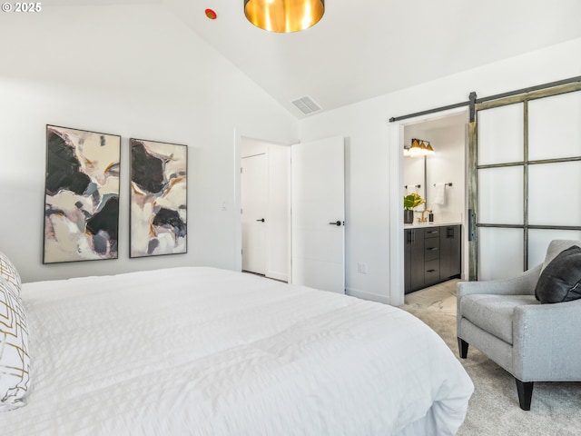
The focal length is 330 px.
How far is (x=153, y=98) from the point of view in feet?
10.5

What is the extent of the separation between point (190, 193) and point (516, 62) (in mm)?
3167

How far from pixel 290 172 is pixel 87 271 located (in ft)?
8.60

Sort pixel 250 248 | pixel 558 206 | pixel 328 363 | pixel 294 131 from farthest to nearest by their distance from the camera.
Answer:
pixel 250 248
pixel 294 131
pixel 558 206
pixel 328 363

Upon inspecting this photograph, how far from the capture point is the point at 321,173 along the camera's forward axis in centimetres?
411

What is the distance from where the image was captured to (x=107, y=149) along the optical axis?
2873mm

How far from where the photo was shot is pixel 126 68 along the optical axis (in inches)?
119

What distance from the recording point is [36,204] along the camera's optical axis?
255 centimetres

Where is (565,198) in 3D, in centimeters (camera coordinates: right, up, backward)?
(210, 15, -255)

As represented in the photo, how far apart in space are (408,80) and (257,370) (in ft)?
11.1

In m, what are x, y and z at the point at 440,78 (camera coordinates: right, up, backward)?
(1.46, 1.36, -3.24)

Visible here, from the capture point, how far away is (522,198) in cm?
275

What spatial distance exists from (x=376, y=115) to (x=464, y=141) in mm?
2115

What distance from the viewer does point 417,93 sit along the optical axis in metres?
3.44

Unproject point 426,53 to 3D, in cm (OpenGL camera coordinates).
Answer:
(121, 147, -298)

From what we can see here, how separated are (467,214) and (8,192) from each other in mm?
3738

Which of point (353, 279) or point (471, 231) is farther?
point (353, 279)

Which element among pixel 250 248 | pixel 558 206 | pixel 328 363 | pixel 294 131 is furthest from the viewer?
pixel 250 248

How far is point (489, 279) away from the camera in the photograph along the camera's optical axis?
2947mm

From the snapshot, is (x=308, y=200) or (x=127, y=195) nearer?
(x=127, y=195)

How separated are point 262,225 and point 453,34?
3613 mm

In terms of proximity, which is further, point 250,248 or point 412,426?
point 250,248

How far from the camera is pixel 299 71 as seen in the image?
362 centimetres
